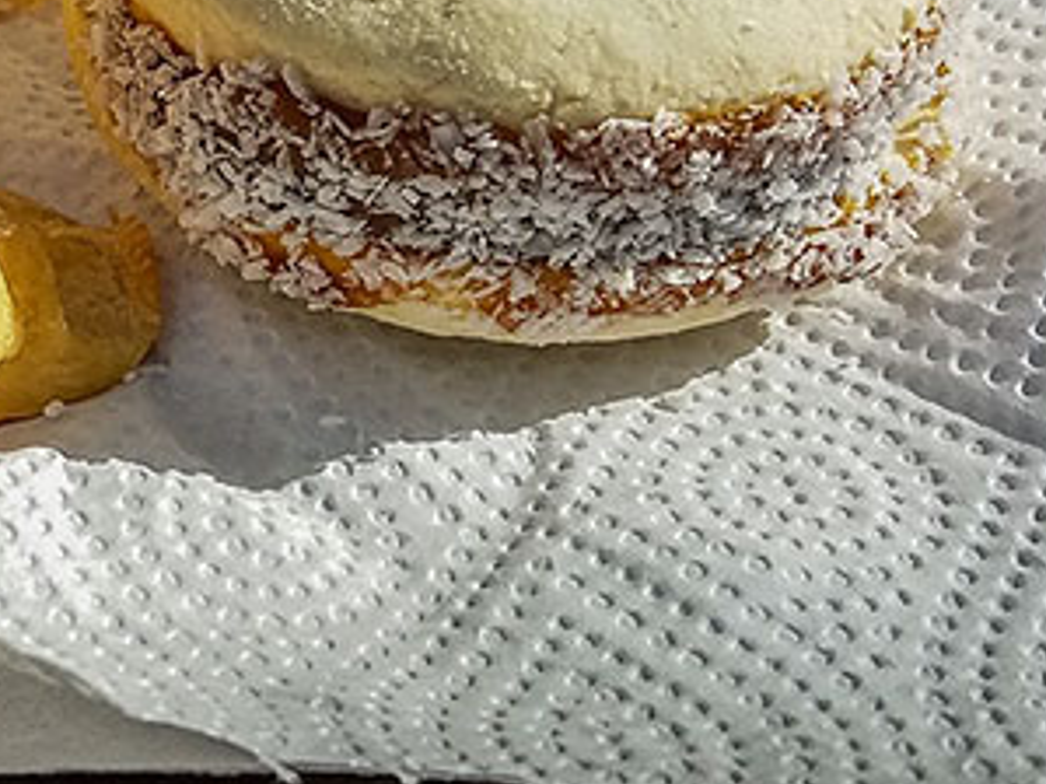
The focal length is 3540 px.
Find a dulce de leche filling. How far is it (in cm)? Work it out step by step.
Location: (516, 187)
Endpoints: (117, 138), (914, 215)
Size in pixels = sqrt((914 - 117)^2 + (215 - 138)^2) = 801 px
True size: about 6.3 cm
Depth = focal length * true size / size in pixels = 3540 * 6.3 / 801 = 27.8 cm
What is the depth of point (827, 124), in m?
0.275
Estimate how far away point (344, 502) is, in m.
0.275
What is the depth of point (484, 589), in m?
0.266
